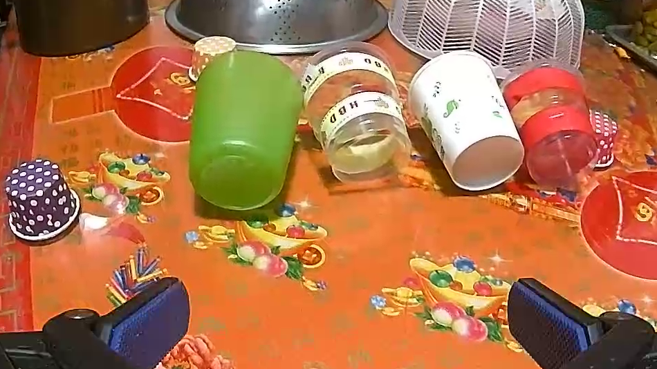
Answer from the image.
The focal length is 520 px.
**Question:** Which side of the frame should the arm head for if it wants to touch the red-wrapped jar: left or right?
**Answer:** right

**Question:** If objects are stored in an array ordered by image column, with index 0 at the left, which gets the last index: the green cup @ column 249, row 95 or the white paper cup @ column 456, row 101?
**Answer:** the white paper cup

**Question:** From the camera's view, to catch the green cup @ column 249, row 95 before it topples sideways into the red-wrapped jar, put the support on its right or left side?
**Answer:** right

